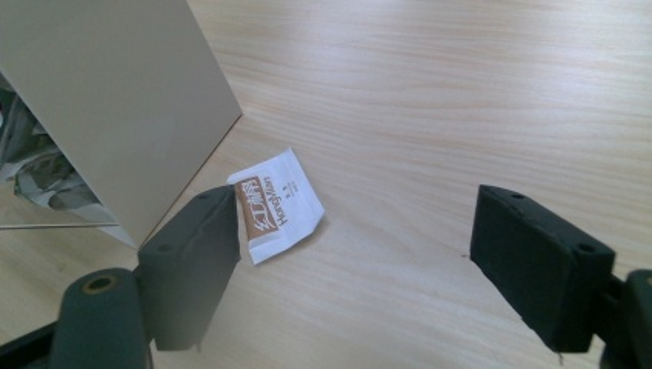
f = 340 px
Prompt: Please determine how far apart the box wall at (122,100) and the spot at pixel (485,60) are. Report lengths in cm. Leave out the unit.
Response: 24.9

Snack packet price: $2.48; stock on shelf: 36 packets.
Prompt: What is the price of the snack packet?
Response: The snack packet costs $2.48.

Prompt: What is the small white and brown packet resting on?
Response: The light wooden surface.

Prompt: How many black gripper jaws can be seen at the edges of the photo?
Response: There are two black gripper jaws.

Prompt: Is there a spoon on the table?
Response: No, there is no spoon in view.

